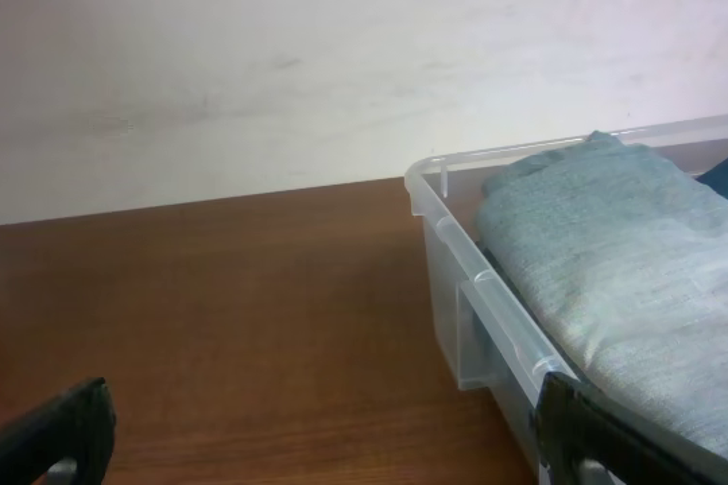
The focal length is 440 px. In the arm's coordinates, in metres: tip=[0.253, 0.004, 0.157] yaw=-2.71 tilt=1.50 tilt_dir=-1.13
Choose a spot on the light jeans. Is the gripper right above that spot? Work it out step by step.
Light jeans: pixel (631, 263)
Where the gripper would land: below the picture
Offset right in the picture ≈ 0.139 m
Offset up in the picture ≈ 0.109 m
Picture right, in the arm's axes = (cos(yaw), sin(yaw)) = (cos(-2.71), sin(-2.71)) = (-0.908, -0.418)
Picture up, in the arm's axes = (-sin(yaw), cos(yaw)) = (0.418, -0.908)
Move = offset right * picture right + offset up * picture up = 0.139 * (-0.908, -0.418) + 0.109 * (0.418, -0.908) = (-0.081, -0.157) m
Goal = tip + move = (0.253, 0.004) + (-0.081, -0.157) = (0.172, -0.153) m
Distance to move = sqrt((-0.081)^2 + (-0.157)^2) = 0.177 m
Lined up (within 0.02 m)? 0.177 >= 0.02, so no
